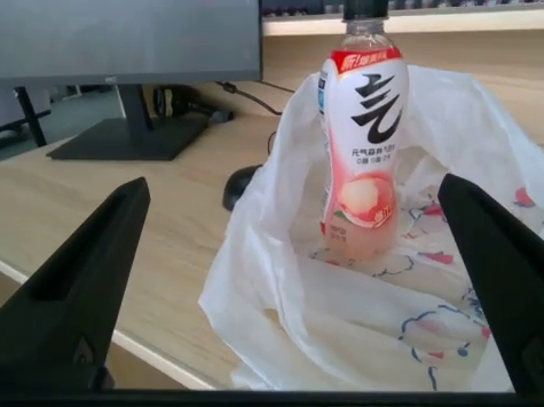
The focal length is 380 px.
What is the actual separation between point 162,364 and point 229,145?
0.412m

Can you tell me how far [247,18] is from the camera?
529 mm

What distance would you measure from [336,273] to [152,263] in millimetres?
176

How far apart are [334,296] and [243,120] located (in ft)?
1.613

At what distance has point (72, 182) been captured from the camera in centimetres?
54.3

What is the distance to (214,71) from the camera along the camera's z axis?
1.842ft

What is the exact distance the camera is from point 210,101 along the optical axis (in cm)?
75.3

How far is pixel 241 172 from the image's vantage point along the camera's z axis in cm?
45.6

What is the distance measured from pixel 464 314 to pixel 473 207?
204 millimetres

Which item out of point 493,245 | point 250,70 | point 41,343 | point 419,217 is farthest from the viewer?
point 250,70

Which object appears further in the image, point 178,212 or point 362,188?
point 178,212

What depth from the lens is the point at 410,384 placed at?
0.223 meters

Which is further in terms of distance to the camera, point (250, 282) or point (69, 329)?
point (250, 282)

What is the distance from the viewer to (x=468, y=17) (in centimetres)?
41.8

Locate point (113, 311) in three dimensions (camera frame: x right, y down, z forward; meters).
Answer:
(-0.039, 0.026, 0.091)

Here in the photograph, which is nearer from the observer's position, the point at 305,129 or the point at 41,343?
the point at 41,343

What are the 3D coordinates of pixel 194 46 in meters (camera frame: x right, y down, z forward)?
(-0.116, -0.236, 0.559)

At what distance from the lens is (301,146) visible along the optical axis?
0.403m

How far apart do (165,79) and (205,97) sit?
0.569 feet

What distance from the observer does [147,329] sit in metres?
0.288

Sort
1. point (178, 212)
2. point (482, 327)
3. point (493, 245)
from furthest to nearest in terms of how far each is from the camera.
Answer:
point (178, 212)
point (482, 327)
point (493, 245)

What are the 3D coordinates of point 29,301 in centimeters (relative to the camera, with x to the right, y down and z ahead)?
(-4.7, 1.9, 7.3)

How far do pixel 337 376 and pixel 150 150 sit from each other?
0.482 metres
